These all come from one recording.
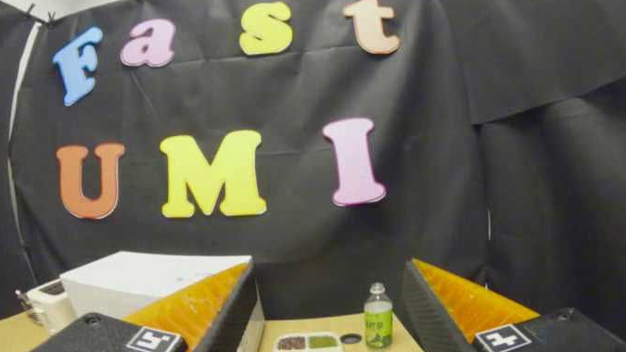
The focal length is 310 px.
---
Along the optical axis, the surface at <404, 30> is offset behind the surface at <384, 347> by 346 mm.
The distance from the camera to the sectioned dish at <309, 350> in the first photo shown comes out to 617 mm.
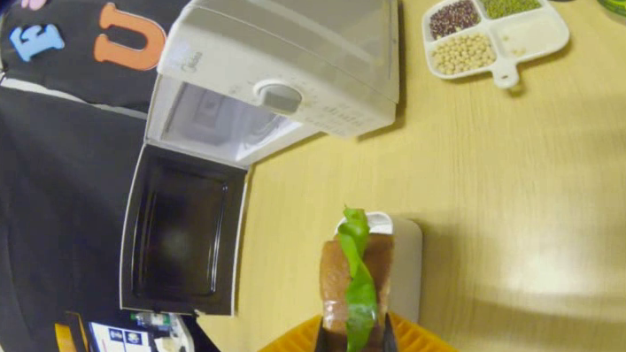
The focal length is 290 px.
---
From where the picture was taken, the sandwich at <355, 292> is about 120 mm away.
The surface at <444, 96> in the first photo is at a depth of 916 mm.
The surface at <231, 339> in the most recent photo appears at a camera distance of 537 mm.
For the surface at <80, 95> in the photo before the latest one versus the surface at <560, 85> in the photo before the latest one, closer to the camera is the surface at <560, 85> in the photo before the latest one.
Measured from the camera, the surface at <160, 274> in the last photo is 476 mm away.
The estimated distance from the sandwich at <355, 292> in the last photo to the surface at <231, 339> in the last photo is 594 mm.
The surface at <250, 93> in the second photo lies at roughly 250 mm from the camera.
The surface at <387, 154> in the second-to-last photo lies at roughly 919 mm from the camera.
